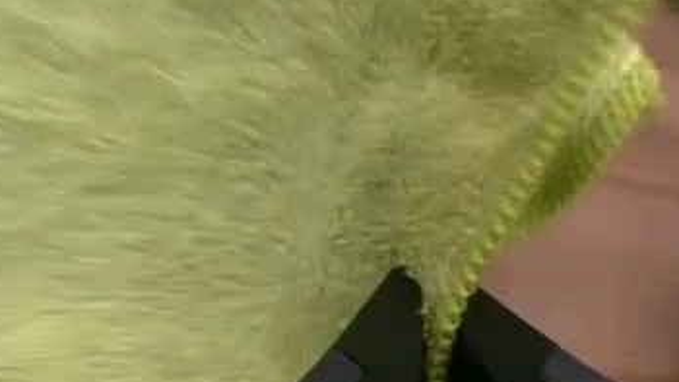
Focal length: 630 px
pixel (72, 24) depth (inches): 5.2
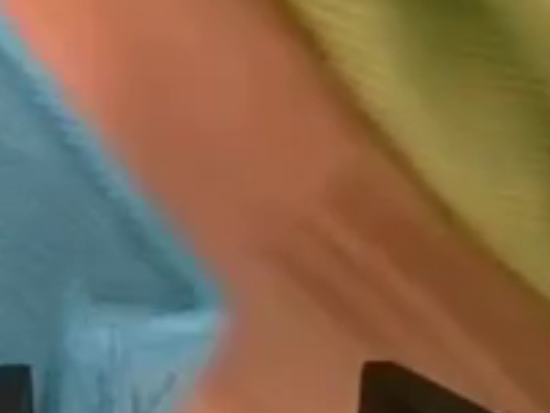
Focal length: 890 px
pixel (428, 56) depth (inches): 5.2
